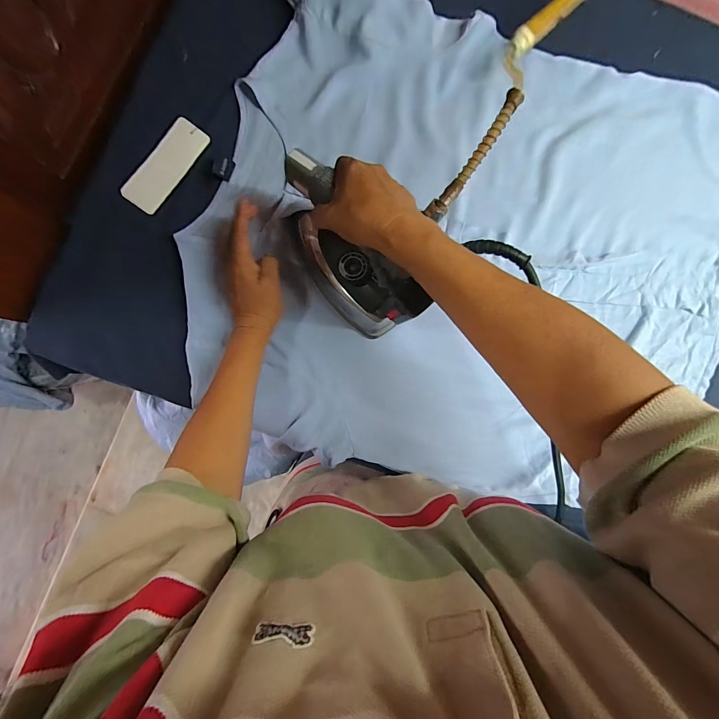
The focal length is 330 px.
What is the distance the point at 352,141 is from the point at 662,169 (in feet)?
1.420

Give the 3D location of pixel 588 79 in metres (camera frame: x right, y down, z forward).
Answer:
(0.318, -0.388, 0.463)

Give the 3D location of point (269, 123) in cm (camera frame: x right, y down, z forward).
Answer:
(-11.6, -30.3, 42.9)

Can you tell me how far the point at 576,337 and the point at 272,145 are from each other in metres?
0.423

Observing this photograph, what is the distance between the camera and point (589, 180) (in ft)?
1.502

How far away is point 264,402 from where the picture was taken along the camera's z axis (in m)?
0.403

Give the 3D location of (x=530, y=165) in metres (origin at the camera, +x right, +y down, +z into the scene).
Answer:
(0.234, -0.266, 0.457)

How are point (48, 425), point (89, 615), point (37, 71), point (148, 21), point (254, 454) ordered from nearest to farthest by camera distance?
point (89, 615) → point (37, 71) → point (148, 21) → point (254, 454) → point (48, 425)

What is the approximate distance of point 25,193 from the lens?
393 mm

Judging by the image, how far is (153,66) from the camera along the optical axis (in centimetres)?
42.5

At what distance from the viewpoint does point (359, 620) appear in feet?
0.603

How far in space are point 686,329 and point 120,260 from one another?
0.733 m

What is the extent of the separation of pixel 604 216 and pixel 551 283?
0.127m

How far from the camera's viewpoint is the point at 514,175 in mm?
454

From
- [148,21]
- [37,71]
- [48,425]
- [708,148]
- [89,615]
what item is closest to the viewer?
[89,615]

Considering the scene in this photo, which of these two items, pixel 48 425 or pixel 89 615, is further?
pixel 48 425

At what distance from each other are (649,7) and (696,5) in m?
0.079

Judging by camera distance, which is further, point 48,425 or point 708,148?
point 48,425

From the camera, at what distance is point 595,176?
0.459 meters

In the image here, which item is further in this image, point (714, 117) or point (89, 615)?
point (714, 117)

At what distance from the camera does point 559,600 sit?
0.171m

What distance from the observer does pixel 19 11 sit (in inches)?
12.15

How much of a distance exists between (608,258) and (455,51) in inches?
13.37
